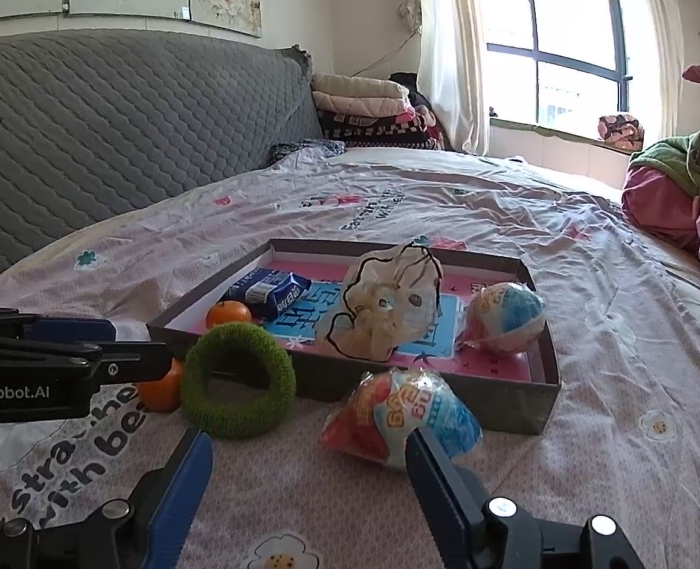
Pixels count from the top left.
[request] Depth of point column 450, row 176 from the viewer? Answer in centimeters. Round it. Format: JSON
[reply] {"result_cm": 89}
[request] In three-dimensional space, how far apart are point column 574, row 470 and point column 308, row 49? Answer in centimeters. Round it. Format: JSON
[reply] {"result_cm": 270}
[request] Okay, point column 196, row 96 versus point column 574, row 470: which one's closer to the camera? Format: JSON
[reply] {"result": "point column 574, row 470"}
